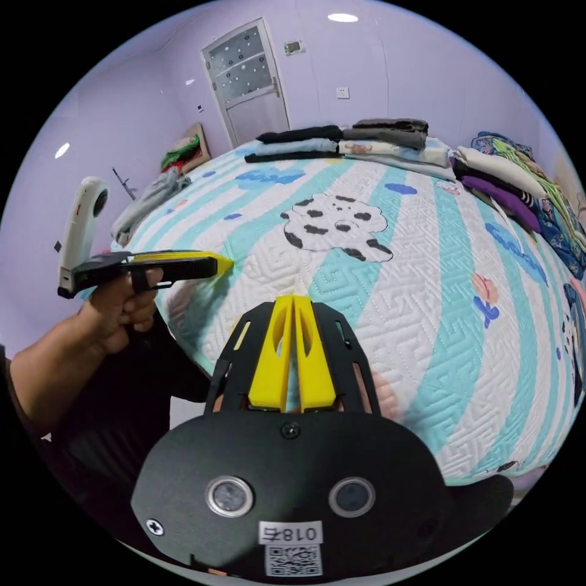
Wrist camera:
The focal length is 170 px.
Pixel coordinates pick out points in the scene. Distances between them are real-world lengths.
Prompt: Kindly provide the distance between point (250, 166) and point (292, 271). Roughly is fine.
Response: Approximately 547 millimetres.

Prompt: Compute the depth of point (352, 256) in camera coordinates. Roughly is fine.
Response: It's about 198 millimetres away.

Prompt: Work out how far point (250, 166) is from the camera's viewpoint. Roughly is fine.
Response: It's 492 millimetres away.

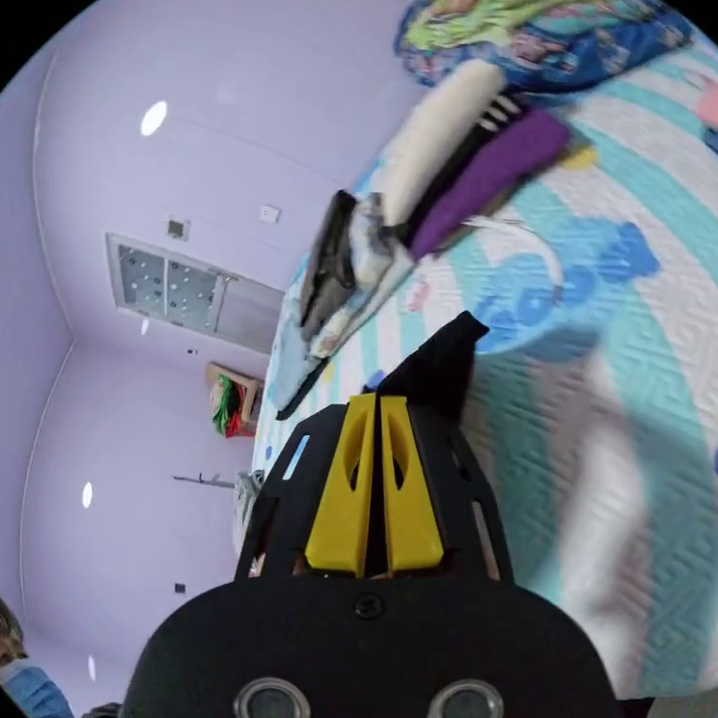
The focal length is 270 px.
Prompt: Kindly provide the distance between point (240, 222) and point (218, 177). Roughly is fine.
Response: Approximately 299 millimetres.

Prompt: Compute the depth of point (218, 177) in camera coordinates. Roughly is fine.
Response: It's about 1145 millimetres away.

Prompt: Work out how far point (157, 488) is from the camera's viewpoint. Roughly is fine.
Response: It's 1988 millimetres away.

